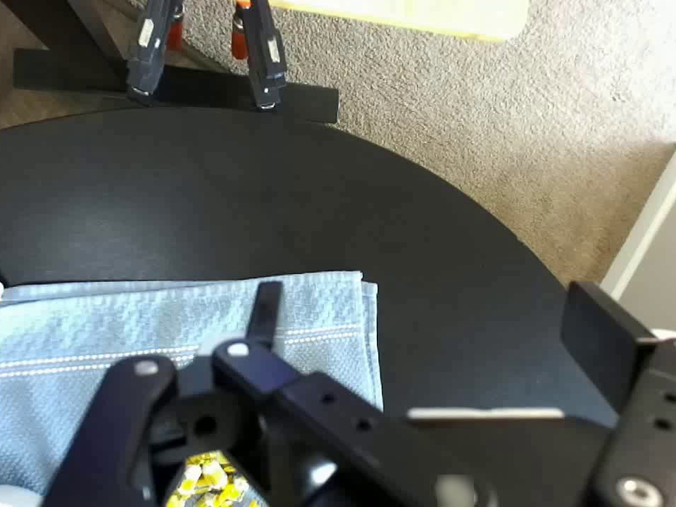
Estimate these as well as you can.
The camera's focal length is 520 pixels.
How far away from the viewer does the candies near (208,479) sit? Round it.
47 cm
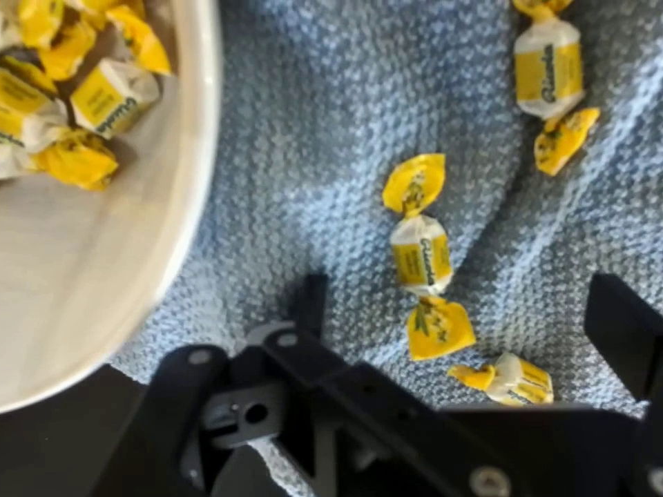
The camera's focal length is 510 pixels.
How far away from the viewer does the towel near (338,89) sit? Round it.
14 cm
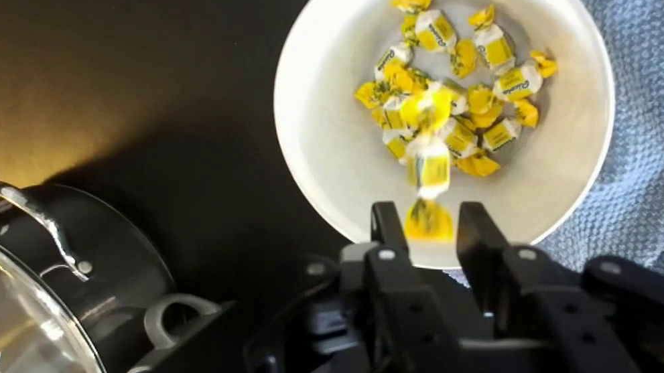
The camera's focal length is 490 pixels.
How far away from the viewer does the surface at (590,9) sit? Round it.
25 cm
